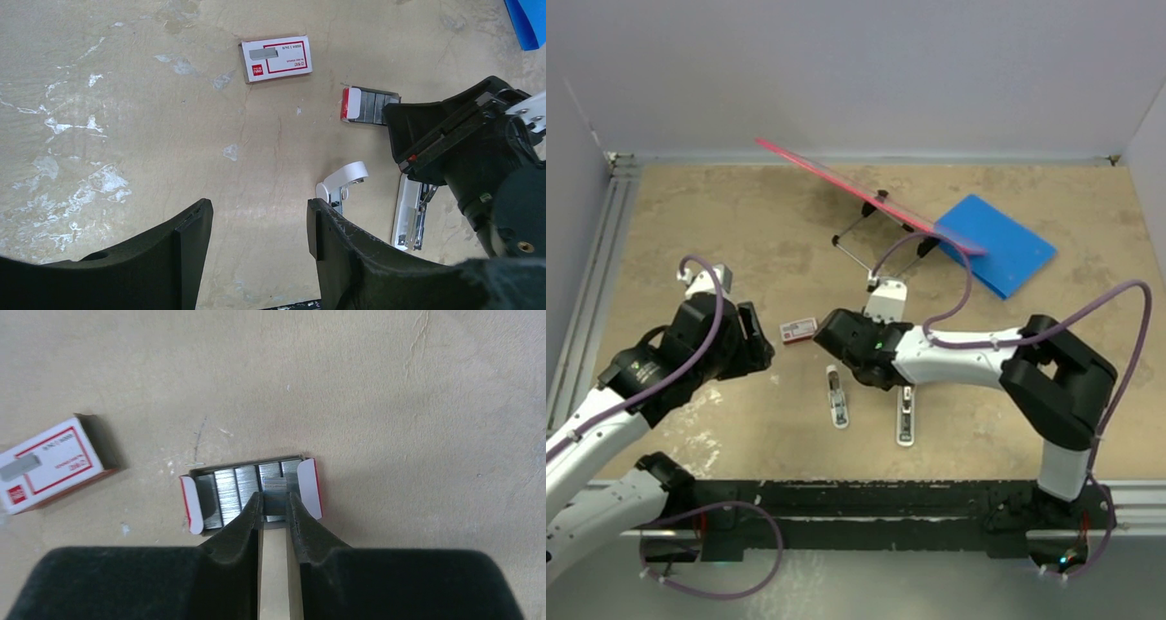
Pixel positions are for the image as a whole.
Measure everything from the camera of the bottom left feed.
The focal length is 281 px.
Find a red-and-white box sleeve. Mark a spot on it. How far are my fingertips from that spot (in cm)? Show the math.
Where the fingertips would meet: pixel (275, 498), depth: about 15.0 cm
Red-and-white box sleeve: pixel (48, 465), depth: about 16.5 cm
Ahead = object depth - fingertip depth = 16.5 - 15.0 = 1.5 cm
Right of the fingertips: about -13.6 cm
Down from the fingertips: about -1.8 cm
Distance = sqrt(ahead^2 + right^2 + down^2) = sqrt(1.5^2 + (-13.6)^2 + (-1.8)^2) = 13.8 cm
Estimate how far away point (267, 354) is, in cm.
16.8
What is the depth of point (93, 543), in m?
0.184
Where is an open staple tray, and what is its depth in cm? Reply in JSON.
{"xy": [223, 490], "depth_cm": 16.4}
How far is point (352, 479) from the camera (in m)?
0.170
